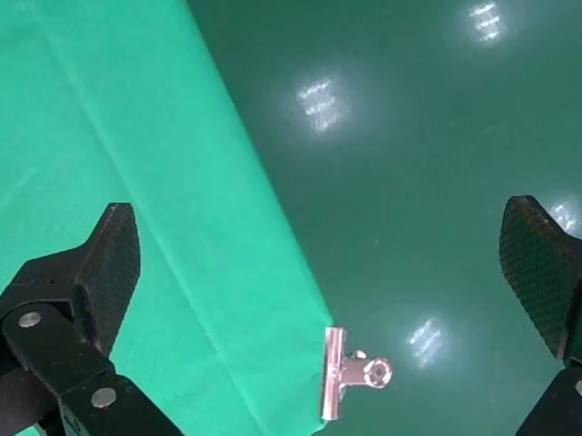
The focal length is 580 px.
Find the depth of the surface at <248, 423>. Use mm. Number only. 464
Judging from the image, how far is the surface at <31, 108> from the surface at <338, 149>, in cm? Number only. 25
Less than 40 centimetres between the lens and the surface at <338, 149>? no
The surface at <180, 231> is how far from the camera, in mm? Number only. 431
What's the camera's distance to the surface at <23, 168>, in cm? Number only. 37
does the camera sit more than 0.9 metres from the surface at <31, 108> no
